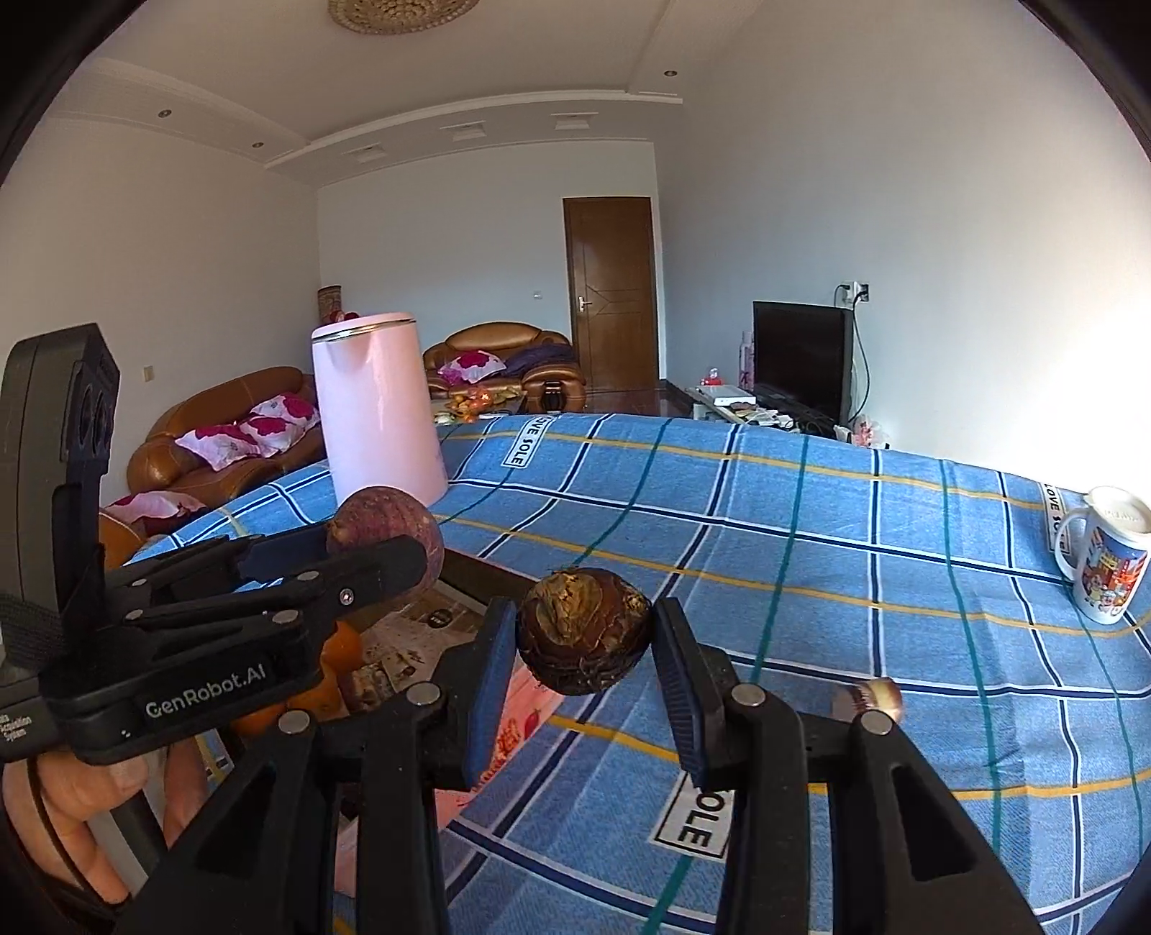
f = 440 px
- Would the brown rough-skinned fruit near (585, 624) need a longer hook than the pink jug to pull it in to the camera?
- no
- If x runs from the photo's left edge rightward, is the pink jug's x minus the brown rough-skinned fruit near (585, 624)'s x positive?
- no
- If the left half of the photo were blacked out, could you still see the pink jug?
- no
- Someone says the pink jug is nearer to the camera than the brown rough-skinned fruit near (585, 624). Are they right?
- no
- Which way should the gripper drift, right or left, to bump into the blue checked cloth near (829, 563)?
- right
